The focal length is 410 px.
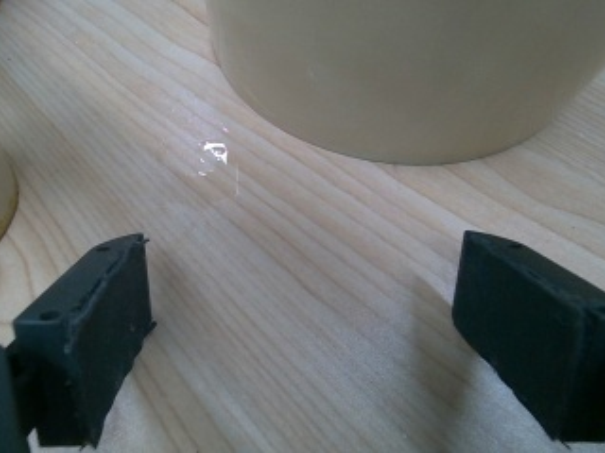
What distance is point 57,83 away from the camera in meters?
0.136

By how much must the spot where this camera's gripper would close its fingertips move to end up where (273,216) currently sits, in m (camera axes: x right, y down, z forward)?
(-0.007, -0.012, 0.004)

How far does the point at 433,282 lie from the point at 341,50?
0.063 meters

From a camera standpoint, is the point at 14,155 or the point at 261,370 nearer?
the point at 261,370

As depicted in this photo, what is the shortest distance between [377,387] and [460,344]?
0.024 meters

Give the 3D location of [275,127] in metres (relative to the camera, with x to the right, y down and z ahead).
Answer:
(-0.009, -0.032, 0.133)

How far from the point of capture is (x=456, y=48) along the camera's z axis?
0.299 feet

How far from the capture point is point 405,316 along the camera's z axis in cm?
10.6

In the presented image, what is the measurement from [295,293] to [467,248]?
0.139 feet

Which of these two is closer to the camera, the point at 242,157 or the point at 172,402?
the point at 172,402

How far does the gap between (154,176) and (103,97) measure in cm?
4.0

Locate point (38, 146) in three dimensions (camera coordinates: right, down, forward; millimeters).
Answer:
(-83, -25, 122)

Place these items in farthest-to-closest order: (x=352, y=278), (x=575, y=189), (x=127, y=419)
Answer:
(x=575, y=189), (x=352, y=278), (x=127, y=419)

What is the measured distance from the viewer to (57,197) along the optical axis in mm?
114

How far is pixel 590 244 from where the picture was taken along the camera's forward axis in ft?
0.397

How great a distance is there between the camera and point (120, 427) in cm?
8.7

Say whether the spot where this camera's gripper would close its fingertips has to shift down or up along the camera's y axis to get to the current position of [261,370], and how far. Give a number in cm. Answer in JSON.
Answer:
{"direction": "down", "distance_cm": 2.6}

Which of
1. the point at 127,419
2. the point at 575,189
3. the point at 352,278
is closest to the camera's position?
the point at 127,419

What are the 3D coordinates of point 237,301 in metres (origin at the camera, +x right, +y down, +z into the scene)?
(-0.017, 0.019, 0.104)

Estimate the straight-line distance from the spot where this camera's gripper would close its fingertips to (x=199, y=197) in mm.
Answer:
34

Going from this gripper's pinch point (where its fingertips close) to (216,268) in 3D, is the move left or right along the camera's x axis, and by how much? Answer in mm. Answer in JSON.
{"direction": "left", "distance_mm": 22}

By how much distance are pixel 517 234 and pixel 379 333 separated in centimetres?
5.1

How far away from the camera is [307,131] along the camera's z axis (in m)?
0.126

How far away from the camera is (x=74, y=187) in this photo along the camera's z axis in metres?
0.116

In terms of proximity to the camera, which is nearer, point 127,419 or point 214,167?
point 127,419

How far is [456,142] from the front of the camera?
121mm

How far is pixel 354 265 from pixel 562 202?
0.066 metres
